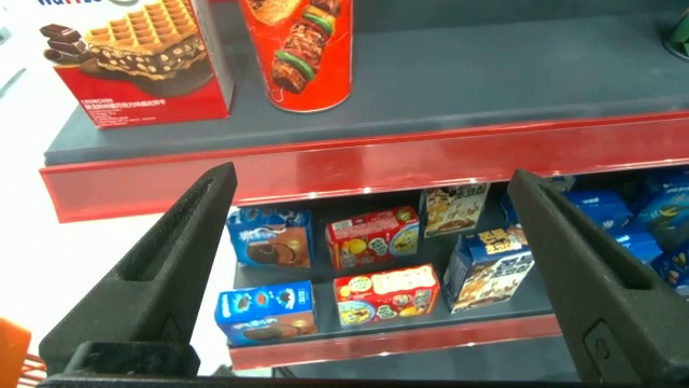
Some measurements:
The distance from the camera to the spot at pixel (479, 163) comes out to 0.24 m.
From the lens, the spot at pixel (310, 42) is about 0.20 m away.
From the spot at pixel (104, 140) to the spot at pixel (636, 277) it is 0.27 m.
By my estimate, the spot at pixel (239, 295) is 0.46 m from the camera.
The distance of the spot at pixel (507, 19) from the spot at pixel (479, 163) is about 0.19 m.
The real-world distance between the spot at pixel (310, 42) and the spot at pixel (529, 142) is approximately 0.15 m.
The picture puts the spot at pixel (529, 142) at a depth of 0.23 m.
